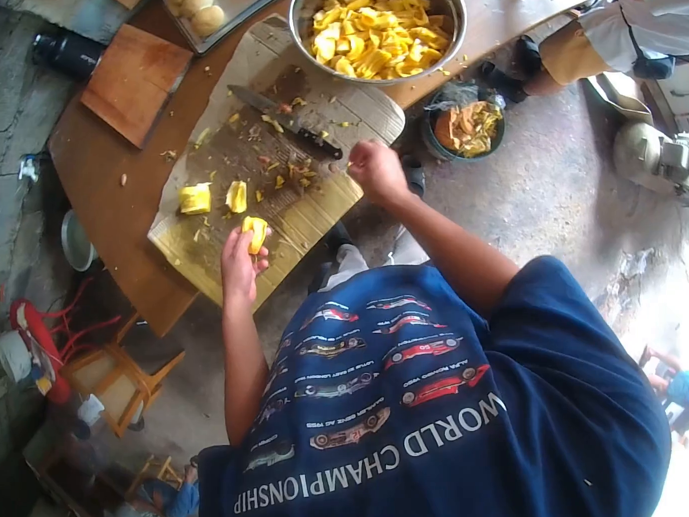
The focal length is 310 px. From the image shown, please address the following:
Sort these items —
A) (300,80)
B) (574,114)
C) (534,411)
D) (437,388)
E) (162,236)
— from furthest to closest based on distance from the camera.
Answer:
(574,114) > (162,236) > (300,80) > (437,388) > (534,411)

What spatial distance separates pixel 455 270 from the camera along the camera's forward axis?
0.43 meters

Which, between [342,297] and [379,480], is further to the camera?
[342,297]

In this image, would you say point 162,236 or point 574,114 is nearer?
point 162,236

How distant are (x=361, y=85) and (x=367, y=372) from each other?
0.58 m

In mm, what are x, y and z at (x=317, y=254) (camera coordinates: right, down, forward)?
(-136, -19, 1577)

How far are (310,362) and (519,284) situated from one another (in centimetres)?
25.6

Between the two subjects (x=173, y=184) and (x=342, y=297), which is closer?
(x=342, y=297)

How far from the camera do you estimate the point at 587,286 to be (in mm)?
1606

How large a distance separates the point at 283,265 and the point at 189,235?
24.9cm

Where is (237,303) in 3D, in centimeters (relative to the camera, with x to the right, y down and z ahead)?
(-17.6, 7.3, 48.0)

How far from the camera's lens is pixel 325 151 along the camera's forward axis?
0.63 m

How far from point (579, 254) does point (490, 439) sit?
1912 millimetres

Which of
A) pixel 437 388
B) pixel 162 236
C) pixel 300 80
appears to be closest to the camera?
pixel 437 388

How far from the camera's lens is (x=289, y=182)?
0.64 meters

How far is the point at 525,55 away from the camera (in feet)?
4.23

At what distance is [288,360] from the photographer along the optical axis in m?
0.34

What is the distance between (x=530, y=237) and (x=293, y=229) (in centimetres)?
138.9

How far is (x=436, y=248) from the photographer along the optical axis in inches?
17.60

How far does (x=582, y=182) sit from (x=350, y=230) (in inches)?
55.50

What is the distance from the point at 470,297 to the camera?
429mm

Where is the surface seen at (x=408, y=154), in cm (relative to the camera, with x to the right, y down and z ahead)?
(29.3, -49.8, 139.0)

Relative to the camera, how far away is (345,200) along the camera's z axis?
2.126ft
